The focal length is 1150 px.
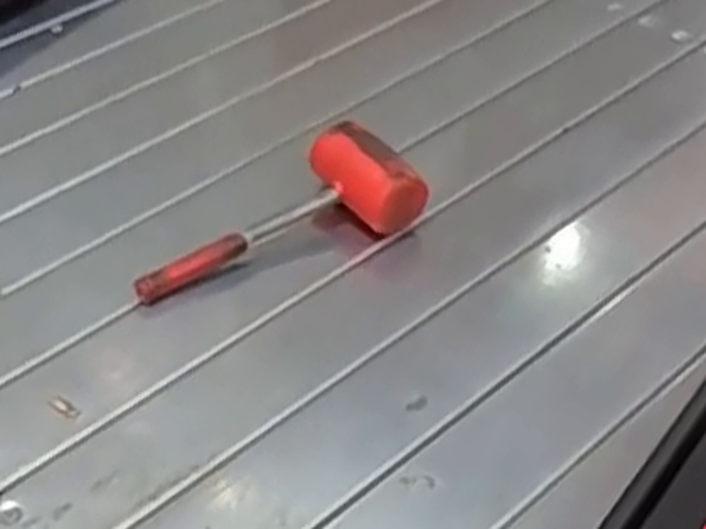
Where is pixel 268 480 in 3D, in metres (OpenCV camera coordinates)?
(-0.072, 0.185, 0.976)

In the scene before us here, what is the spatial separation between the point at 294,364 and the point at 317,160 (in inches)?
11.16

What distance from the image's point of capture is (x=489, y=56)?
1.59 meters

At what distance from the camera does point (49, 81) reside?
1.47 meters

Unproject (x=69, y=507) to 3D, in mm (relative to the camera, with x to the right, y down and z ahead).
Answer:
(-236, 204, 946)

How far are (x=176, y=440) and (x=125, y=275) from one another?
0.23 metres

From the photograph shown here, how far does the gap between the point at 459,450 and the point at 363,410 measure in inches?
3.73

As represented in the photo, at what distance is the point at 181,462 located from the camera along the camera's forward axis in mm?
982

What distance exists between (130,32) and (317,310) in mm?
684

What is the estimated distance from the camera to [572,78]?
153.6 centimetres

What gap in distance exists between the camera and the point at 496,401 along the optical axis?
1.05 metres

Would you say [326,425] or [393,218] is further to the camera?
[393,218]

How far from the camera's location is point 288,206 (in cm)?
126.1

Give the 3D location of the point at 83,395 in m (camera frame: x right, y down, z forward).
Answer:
(-0.254, 0.123, 1.068)

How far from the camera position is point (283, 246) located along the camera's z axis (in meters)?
1.23

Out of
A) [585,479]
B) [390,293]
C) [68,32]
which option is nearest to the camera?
[585,479]

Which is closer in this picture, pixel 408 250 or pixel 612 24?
pixel 408 250

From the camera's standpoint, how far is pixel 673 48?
1.60m

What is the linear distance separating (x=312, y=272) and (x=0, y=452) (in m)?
0.38

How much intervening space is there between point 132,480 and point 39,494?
7.8 centimetres

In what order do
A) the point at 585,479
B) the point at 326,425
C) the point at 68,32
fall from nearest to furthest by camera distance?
the point at 585,479 → the point at 326,425 → the point at 68,32

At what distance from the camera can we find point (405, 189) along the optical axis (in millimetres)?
1207

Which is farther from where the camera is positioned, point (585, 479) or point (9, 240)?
point (9, 240)
